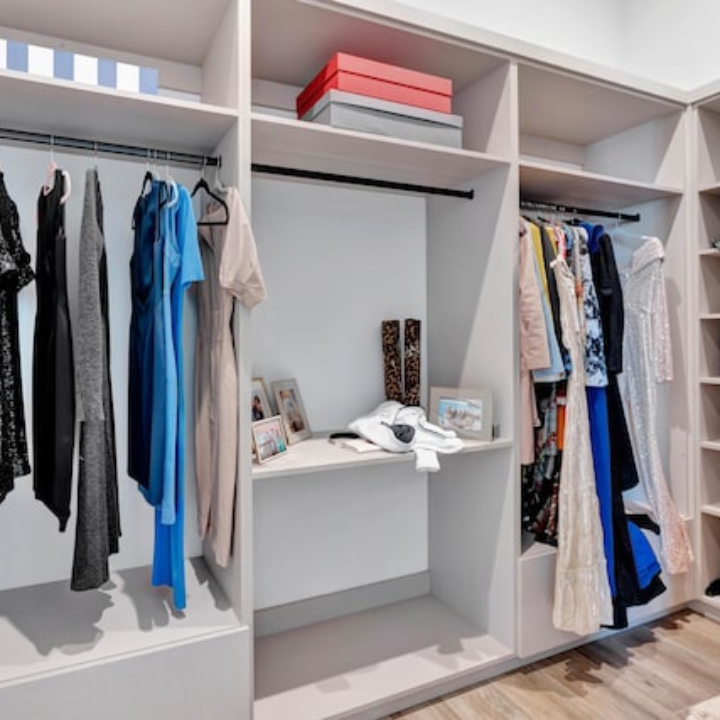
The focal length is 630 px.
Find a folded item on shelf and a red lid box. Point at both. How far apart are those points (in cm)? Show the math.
Folded item on shelf: pixel (407, 434), depth ~ 185.2 cm
Red lid box: pixel (378, 85), depth ~ 181.1 cm
Difference in the image plane ~ 101.4 cm
Depth difference = 185.2 - 181.1 = 4.1 cm
Total distance = sqrt(difference in the image plane**2 + depth difference**2) = sqrt(101.4**2 + 4.1**2) = 101.5 cm
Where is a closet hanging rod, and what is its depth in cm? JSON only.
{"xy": [12, 135], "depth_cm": 161.2}
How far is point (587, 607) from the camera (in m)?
1.93
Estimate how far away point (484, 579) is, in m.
2.08
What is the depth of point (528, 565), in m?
1.99
